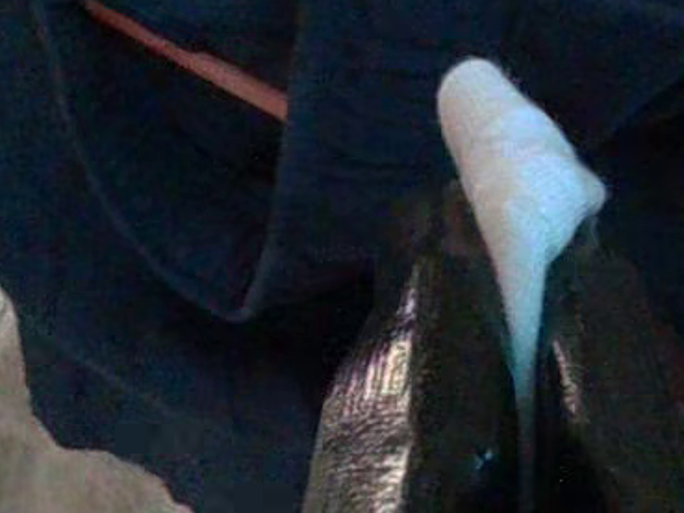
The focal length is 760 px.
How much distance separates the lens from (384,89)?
0.128 metres

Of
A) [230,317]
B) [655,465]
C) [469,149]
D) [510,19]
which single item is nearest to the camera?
[655,465]

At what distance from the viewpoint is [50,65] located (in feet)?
0.651

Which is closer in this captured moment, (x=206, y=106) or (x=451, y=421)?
(x=451, y=421)

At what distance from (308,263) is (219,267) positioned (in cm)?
4.0

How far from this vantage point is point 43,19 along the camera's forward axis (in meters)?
0.192

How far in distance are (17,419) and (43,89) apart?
77.5cm

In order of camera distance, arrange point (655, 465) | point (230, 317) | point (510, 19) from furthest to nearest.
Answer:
point (230, 317) > point (510, 19) > point (655, 465)

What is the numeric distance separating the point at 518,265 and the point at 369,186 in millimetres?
75

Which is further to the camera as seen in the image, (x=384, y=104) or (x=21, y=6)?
(x=21, y=6)

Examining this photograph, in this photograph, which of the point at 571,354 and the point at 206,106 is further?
the point at 206,106

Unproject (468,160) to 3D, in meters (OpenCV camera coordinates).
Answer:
(0.013, -0.010, 0.077)

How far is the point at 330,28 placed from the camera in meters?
0.124

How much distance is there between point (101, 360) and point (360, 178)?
0.363ft

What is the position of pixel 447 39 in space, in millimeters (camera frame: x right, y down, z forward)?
(17, -36, 121)

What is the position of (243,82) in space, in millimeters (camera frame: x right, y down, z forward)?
(-22, -40, 177)

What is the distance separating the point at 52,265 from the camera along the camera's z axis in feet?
0.718

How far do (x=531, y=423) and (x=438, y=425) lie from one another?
0.041 ft

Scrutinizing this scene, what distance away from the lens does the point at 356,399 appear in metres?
0.064

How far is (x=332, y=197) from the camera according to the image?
5.73 inches

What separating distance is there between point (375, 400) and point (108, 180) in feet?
0.501

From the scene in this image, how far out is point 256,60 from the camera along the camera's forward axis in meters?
0.177

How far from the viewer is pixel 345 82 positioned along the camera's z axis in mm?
129
